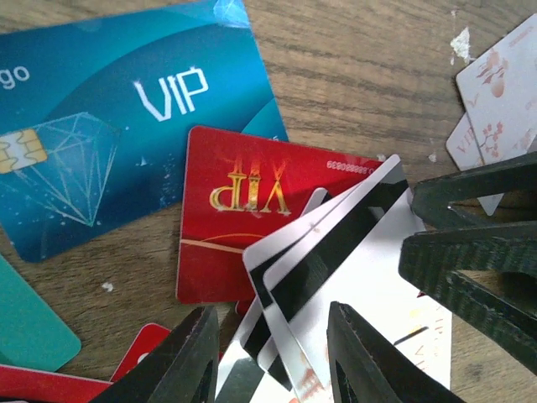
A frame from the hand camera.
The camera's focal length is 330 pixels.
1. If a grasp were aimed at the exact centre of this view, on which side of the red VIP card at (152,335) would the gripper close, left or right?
Right
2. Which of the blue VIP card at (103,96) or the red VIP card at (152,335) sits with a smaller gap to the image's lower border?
The red VIP card
